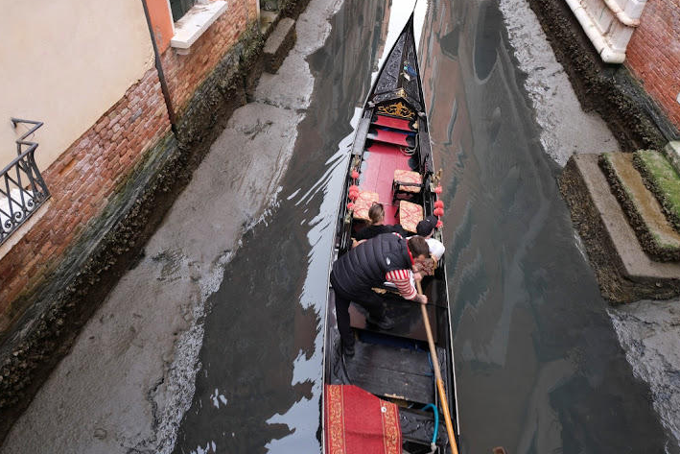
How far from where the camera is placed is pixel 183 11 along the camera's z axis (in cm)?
482

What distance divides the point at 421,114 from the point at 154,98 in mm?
2795

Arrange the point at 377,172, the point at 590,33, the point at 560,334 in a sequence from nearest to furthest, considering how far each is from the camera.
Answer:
the point at 560,334
the point at 377,172
the point at 590,33

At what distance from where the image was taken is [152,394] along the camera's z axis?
11.3ft

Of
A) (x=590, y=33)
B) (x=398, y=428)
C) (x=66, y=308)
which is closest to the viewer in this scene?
(x=398, y=428)

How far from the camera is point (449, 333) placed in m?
3.43

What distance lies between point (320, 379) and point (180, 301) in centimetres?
137

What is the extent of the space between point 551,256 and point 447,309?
1.84 m

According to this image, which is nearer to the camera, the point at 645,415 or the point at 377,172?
the point at 645,415

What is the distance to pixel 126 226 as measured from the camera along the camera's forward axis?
4.06 meters

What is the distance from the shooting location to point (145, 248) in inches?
171

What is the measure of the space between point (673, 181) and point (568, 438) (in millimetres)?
2791

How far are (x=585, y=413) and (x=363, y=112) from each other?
3.58 metres

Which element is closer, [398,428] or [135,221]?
[398,428]

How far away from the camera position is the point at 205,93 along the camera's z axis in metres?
5.28

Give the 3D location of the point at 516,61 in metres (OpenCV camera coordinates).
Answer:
(3.03, -2.83, 8.04)

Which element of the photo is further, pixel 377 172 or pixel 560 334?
pixel 377 172

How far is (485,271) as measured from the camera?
4.63 metres

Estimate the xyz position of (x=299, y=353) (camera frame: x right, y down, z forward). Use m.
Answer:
(-0.33, 1.04, 3.86)

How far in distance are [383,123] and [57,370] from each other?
3.87 metres

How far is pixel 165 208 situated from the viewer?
15.3 feet

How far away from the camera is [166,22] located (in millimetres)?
4254

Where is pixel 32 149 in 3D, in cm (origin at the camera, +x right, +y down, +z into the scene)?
(-161, -41, 245)
